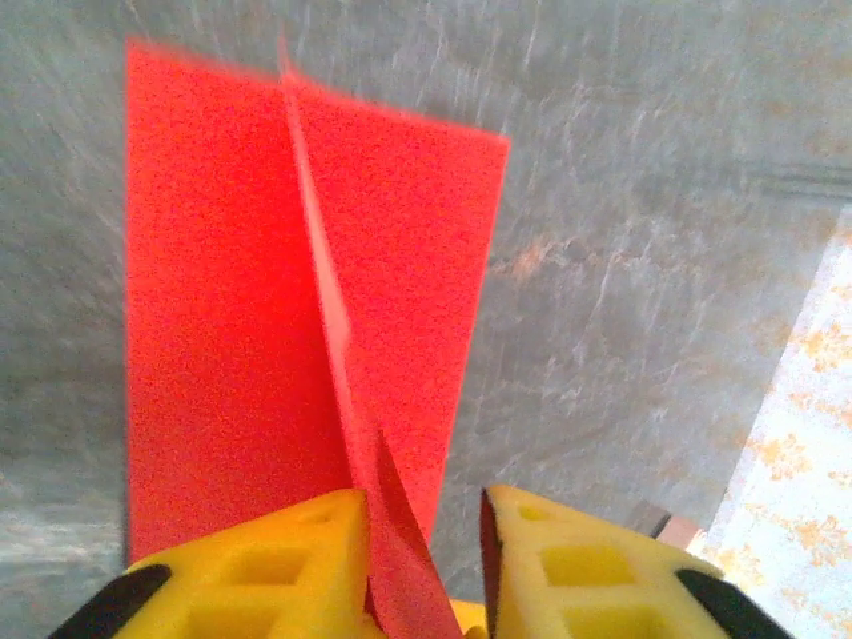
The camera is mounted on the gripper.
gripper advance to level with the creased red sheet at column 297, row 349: 3.4 cm.
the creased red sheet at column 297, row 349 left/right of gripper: Left.
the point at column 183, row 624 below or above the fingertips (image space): Below.
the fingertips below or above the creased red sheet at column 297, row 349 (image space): Below.
